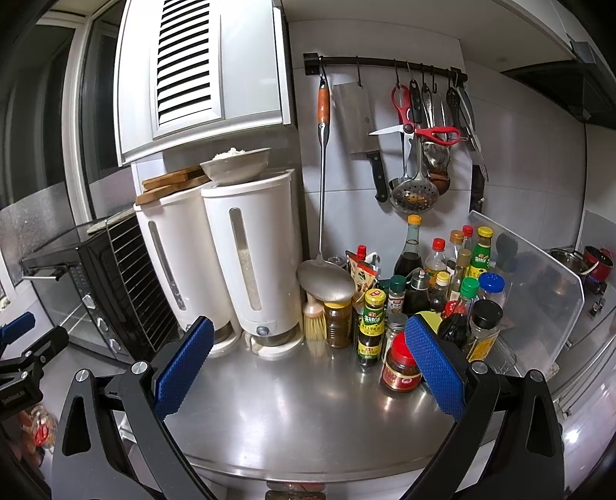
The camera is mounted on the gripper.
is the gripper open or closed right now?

The gripper is open, with its blue-padded fingers spread wide apart.

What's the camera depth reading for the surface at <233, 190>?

34.9 cm.

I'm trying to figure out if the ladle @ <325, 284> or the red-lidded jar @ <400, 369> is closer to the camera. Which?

The red-lidded jar is closest.

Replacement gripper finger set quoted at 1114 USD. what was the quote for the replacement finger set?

The replacement gripper finger set was quoted at 1114 USD.

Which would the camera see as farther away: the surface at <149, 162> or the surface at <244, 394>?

The surface at <149, 162> is further.

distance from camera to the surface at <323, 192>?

Depth: 41.3 cm.

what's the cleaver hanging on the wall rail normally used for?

It's normally used for chopping meat and vegetables.

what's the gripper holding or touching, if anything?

Nothing, it's empty

